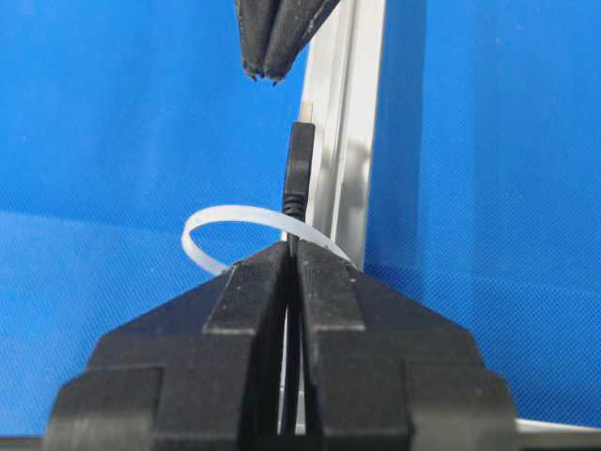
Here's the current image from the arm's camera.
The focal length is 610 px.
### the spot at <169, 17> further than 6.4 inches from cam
yes

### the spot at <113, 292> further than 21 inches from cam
no

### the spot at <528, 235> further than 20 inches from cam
no

